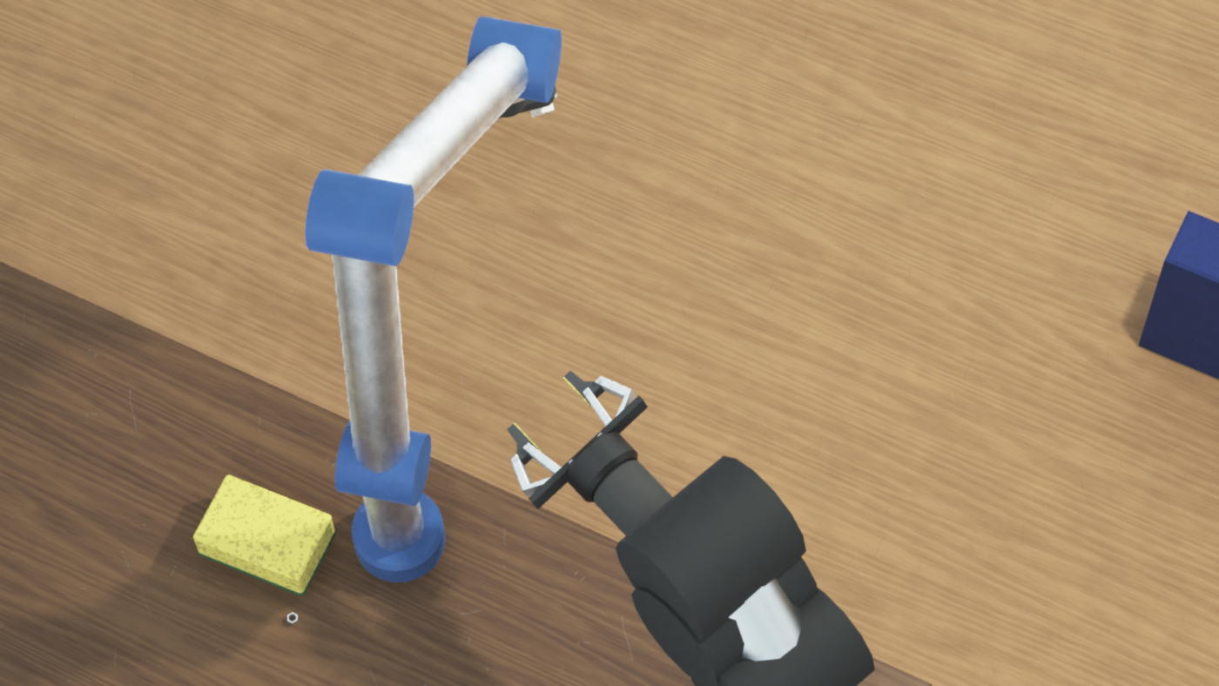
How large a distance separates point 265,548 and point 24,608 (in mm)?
234

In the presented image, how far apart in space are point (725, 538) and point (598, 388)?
0.23 metres

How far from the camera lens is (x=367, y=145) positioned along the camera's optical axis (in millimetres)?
3775

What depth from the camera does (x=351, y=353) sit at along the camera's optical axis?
2.38 metres

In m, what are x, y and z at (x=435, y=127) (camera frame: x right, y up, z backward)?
(-0.142, 0.176, -2.352)

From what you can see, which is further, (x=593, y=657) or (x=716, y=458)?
(x=716, y=458)

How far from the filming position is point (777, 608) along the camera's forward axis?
2410 millimetres

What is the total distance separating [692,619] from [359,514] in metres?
0.44

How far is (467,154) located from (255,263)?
31.2 centimetres

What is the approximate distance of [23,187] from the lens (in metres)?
3.76

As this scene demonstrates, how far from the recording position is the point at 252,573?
267.9cm

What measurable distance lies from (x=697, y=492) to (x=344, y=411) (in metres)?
1.27

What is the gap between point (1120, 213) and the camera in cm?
370.4

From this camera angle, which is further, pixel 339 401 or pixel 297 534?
pixel 339 401

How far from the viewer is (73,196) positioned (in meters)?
3.75

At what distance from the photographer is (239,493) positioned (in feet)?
8.81

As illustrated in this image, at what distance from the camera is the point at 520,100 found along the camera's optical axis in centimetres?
258.3

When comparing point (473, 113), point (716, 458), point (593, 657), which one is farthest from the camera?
point (716, 458)

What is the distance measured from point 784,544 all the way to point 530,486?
25.0 centimetres

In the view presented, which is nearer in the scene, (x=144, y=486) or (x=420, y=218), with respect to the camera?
(x=144, y=486)

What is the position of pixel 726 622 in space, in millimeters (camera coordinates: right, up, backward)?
(97, -232, -2397)

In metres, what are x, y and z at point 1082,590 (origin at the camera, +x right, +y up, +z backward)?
(0.569, -0.298, -3.464)

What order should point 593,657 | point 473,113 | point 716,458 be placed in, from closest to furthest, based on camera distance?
1. point 473,113
2. point 593,657
3. point 716,458
